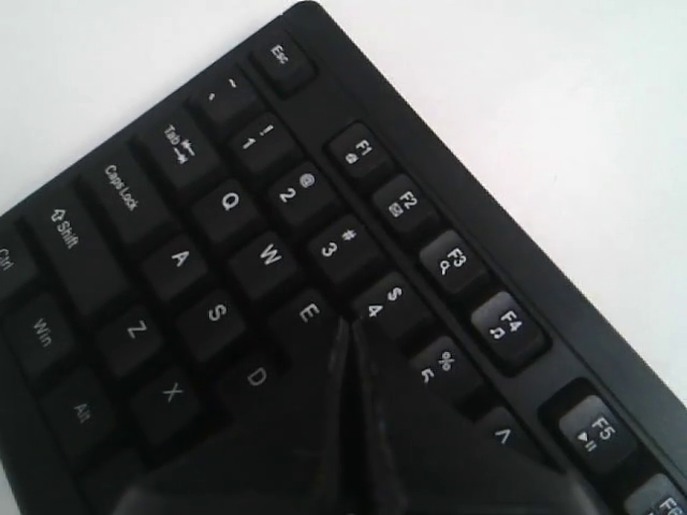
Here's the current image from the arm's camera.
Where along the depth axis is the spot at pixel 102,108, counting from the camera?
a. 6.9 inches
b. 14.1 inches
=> a
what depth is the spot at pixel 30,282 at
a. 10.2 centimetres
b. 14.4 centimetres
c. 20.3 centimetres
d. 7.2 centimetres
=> b
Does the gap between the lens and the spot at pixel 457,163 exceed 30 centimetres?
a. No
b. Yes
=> a
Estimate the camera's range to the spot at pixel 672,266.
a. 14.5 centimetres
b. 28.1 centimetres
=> a
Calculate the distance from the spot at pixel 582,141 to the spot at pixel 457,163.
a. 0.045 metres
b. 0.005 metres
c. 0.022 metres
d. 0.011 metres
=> a
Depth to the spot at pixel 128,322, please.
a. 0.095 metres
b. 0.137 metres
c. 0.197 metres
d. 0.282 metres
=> b
